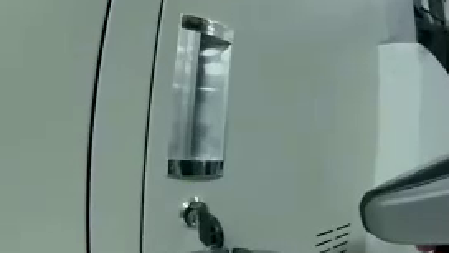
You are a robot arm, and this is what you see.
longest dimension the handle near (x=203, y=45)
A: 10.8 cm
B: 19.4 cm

A

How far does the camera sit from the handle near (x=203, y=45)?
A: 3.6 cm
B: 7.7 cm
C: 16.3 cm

C

